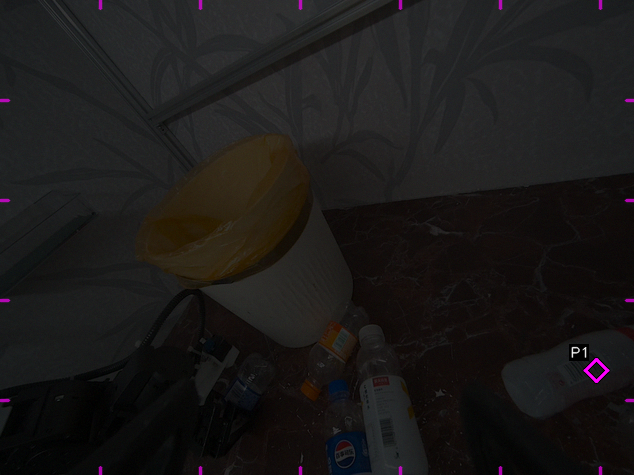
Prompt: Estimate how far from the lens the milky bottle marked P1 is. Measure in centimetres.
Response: 28.1 cm.

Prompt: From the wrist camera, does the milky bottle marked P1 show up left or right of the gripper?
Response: Right.

